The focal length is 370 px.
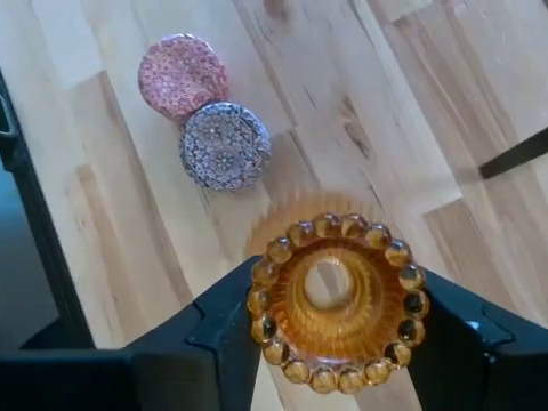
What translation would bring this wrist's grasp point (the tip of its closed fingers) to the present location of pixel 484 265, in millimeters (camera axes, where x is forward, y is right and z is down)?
(145, 132, 24)

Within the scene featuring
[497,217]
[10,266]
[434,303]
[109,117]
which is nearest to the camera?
[434,303]

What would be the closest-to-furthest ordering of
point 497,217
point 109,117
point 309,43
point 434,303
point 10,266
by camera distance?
point 434,303 → point 497,217 → point 309,43 → point 109,117 → point 10,266

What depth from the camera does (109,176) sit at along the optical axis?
0.323m

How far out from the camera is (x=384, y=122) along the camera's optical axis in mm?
276

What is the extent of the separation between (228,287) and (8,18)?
0.410 meters

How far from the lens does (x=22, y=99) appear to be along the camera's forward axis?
1.142ft

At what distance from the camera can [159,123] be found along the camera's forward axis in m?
0.317

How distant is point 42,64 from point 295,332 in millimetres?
372

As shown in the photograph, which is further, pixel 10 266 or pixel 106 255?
pixel 10 266

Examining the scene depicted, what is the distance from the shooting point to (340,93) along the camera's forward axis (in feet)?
0.935

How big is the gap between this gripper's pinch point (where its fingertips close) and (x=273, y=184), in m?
0.187

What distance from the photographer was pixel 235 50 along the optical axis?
0.307m

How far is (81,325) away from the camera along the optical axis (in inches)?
12.52

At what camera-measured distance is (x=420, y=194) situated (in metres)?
0.266

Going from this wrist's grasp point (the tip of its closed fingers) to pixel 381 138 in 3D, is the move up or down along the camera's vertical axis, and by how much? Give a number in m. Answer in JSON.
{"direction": "up", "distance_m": 0.069}

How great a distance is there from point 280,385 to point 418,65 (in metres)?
0.264

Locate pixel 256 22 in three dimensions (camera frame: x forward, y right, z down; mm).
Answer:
(305, -14, -150)

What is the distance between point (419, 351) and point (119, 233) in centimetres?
28.6

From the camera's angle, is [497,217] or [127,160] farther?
[127,160]

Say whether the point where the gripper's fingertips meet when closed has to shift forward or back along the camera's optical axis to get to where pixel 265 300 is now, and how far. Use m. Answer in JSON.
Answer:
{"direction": "back", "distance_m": 0.026}

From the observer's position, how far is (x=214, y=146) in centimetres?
26.2

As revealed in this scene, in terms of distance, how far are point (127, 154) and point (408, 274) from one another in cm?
29.2

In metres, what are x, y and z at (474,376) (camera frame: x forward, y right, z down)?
(0.061, 0.034, 0.029)

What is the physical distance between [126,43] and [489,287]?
35.2 centimetres

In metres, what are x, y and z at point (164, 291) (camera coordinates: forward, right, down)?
(0.304, -0.087, 0.070)
